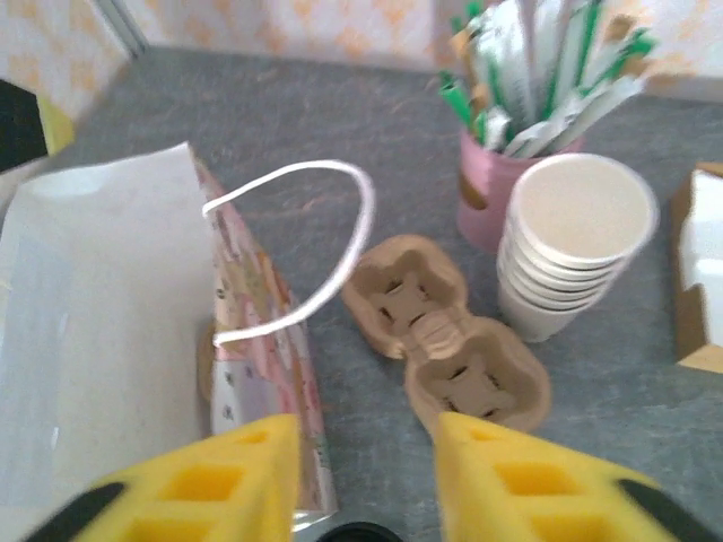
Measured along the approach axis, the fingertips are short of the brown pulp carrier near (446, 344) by ten inches.
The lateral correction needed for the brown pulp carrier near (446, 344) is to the right.
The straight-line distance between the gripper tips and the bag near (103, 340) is eleven inches.
